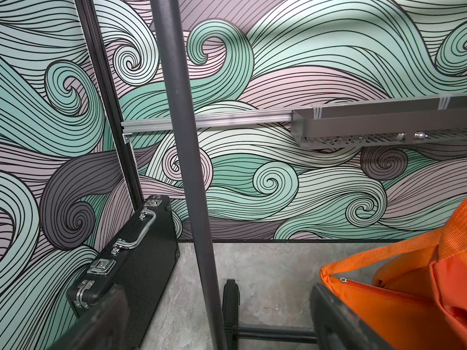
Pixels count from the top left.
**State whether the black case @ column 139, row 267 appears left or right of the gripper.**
left

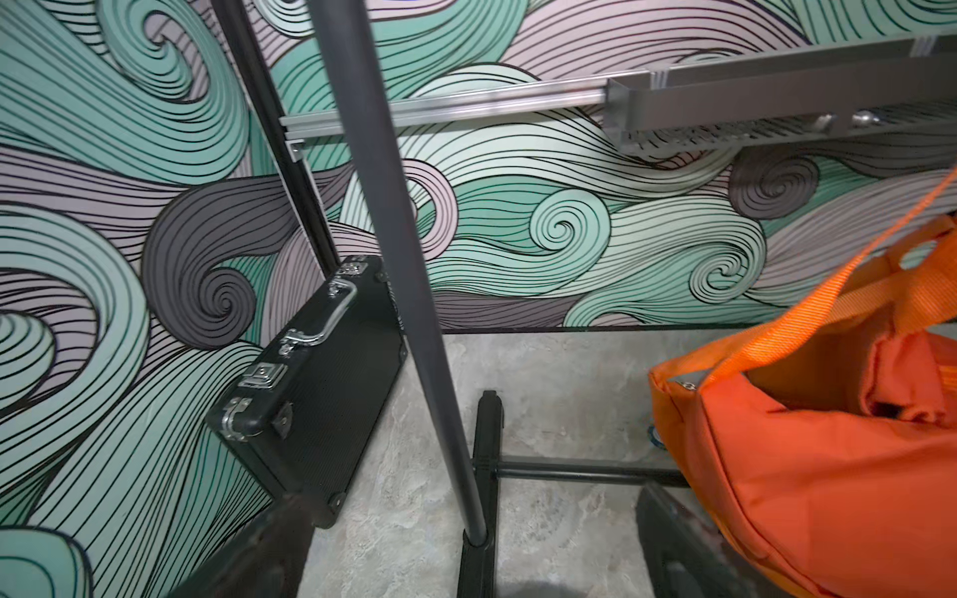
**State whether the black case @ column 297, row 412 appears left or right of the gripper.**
left

